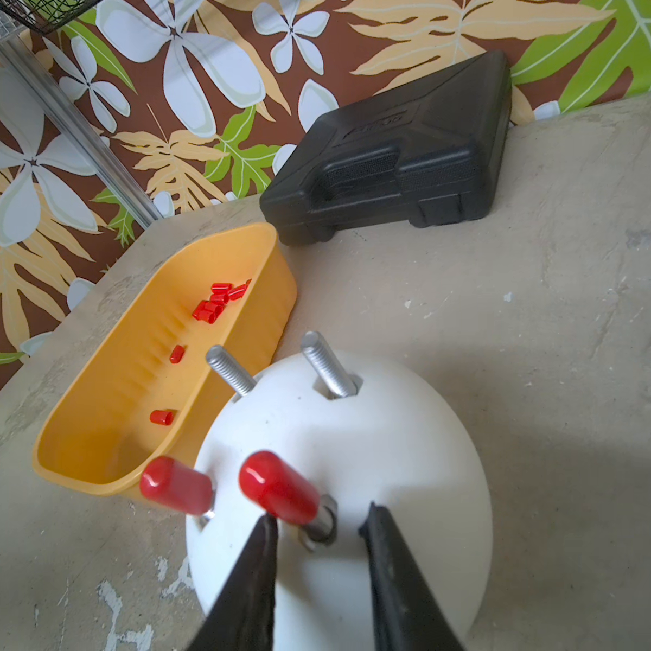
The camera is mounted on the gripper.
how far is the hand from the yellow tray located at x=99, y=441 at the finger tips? about 11.9in
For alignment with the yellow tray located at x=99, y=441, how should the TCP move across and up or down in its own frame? left: 7.7in, then down: 5.6in
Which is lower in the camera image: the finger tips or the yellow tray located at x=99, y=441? the finger tips
